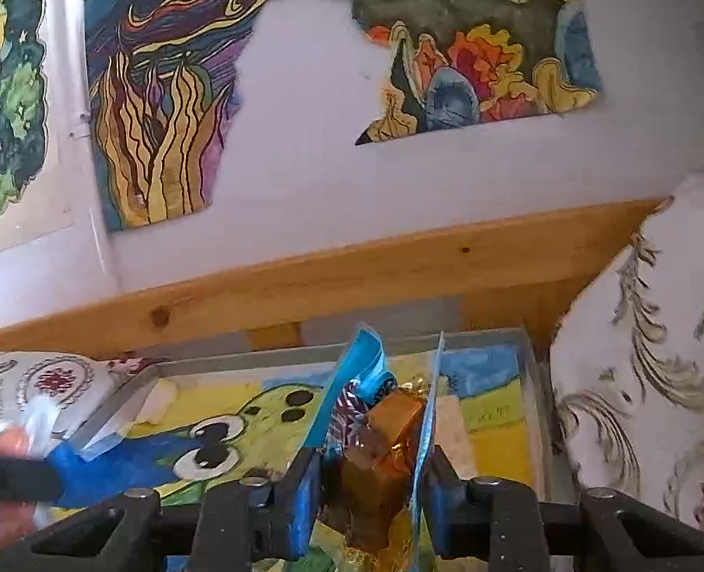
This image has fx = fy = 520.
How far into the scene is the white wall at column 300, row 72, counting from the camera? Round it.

47 centimetres

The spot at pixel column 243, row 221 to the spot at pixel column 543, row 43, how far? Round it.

34 centimetres

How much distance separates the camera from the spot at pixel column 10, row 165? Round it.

55 centimetres

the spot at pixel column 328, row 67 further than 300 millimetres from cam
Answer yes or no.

yes

